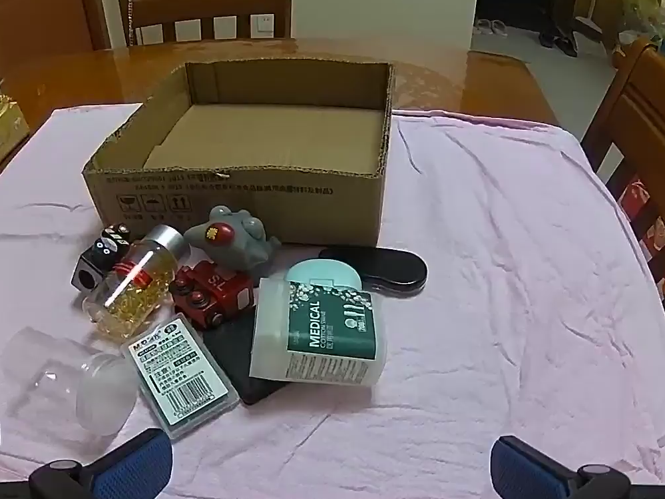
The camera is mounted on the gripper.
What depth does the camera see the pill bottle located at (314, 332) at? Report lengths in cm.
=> 30.1 cm
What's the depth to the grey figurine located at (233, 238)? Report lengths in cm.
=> 33.0 cm
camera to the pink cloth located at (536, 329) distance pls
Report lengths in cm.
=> 35.9 cm
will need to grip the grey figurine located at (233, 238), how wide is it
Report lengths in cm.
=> 5.2 cm
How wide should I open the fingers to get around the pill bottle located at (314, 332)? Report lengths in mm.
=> 80 mm
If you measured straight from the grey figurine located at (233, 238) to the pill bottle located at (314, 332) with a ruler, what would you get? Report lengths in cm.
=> 9.0 cm
